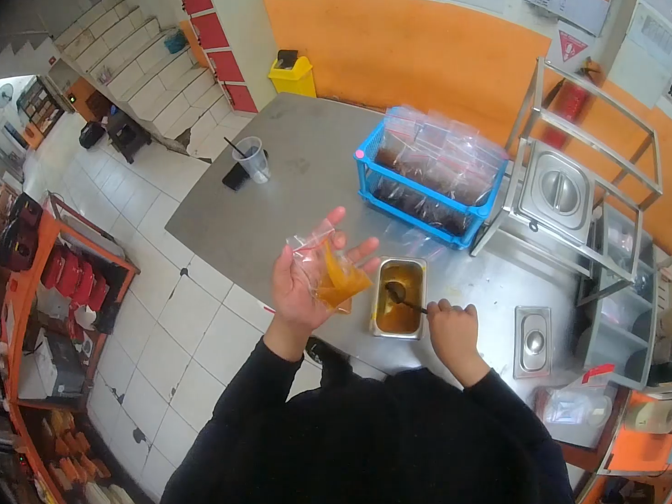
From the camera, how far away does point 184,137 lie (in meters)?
1.985

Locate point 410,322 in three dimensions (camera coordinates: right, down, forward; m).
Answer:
(0.167, 0.162, 0.609)

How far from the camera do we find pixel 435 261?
0.661 m

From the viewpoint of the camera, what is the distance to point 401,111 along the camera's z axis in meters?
0.585

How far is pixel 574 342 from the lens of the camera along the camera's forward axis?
49.5 cm

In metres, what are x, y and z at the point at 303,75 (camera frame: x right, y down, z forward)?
(-0.260, -1.299, 1.768)

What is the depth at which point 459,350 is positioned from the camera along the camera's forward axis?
1.228 ft

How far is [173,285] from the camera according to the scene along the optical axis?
1.637m

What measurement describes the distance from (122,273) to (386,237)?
1.901 meters

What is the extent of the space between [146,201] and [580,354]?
2828mm

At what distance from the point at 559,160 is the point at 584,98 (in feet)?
3.383

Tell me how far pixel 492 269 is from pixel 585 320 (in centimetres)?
32.4

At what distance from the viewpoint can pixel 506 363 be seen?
0.526 meters

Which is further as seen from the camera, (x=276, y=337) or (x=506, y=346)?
(x=506, y=346)

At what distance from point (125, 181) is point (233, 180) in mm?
2150

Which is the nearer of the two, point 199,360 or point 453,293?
point 453,293

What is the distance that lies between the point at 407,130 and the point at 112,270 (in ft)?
6.684

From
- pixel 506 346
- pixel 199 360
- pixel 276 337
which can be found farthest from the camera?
pixel 199 360

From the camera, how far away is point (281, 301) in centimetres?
30.5

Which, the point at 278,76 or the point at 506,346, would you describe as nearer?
the point at 506,346

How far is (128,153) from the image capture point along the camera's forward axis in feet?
7.007

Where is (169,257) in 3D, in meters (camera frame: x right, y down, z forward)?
(-1.182, 0.047, 1.743)

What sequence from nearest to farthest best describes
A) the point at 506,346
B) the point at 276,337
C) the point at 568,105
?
the point at 276,337
the point at 506,346
the point at 568,105
